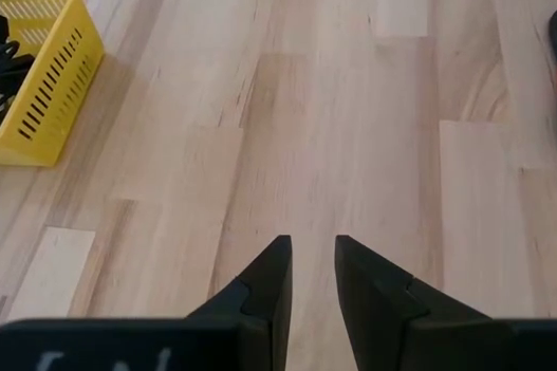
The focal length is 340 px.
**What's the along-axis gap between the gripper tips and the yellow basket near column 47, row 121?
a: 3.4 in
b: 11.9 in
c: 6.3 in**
c

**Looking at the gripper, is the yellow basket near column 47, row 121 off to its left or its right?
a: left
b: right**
a

